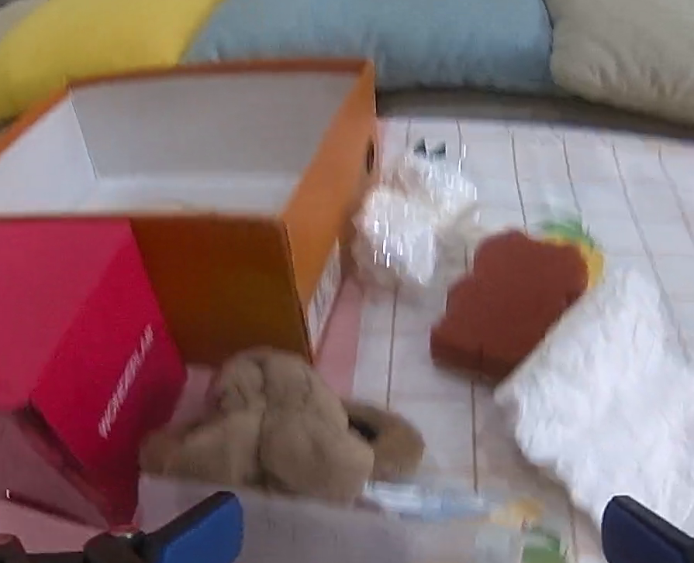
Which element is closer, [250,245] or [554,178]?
[250,245]

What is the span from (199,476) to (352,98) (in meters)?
0.261

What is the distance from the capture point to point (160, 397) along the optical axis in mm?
327

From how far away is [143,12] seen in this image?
674 mm

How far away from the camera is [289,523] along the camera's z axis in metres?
0.193

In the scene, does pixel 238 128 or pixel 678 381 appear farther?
pixel 238 128

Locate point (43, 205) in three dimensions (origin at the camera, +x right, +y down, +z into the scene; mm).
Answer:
(-283, -78, 487)

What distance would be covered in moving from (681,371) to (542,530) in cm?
13.1

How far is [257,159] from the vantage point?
0.509 m

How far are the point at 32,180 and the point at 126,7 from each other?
0.356 m

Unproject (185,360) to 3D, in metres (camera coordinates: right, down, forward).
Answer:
(-0.105, 0.048, 0.364)

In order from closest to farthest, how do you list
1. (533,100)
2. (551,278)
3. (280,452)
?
(280,452)
(551,278)
(533,100)

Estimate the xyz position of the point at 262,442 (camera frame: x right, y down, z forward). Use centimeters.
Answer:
(-3.5, 6.3, 22.5)

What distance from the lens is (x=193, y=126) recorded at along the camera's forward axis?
0.499 m

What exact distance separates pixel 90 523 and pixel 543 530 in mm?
248

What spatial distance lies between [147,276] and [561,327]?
227 mm

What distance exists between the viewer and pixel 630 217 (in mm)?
456

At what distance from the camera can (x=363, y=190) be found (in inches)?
17.07

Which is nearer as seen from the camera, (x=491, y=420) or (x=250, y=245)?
(x=250, y=245)

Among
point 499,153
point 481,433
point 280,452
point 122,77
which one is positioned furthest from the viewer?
point 499,153

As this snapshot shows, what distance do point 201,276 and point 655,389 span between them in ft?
0.853

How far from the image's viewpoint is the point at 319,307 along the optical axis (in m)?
0.349

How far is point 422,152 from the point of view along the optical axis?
41.5 cm
